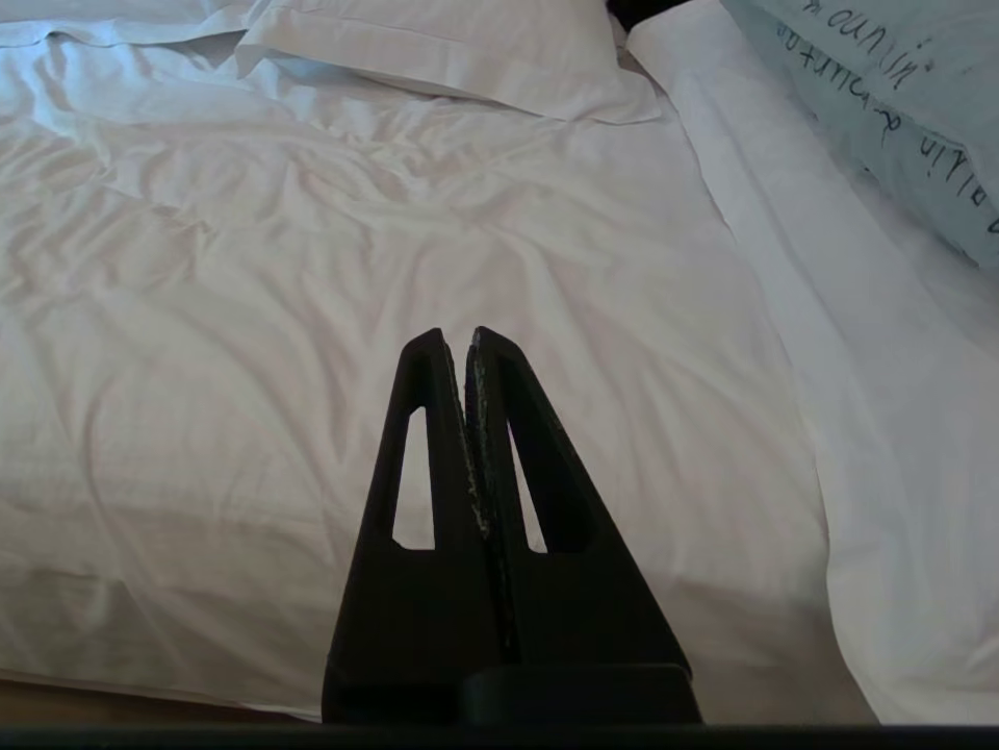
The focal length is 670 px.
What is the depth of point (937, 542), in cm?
32.4
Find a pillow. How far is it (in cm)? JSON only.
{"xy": [517, 53], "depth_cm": 76.0}
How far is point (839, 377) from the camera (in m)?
0.422
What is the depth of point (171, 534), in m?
0.412
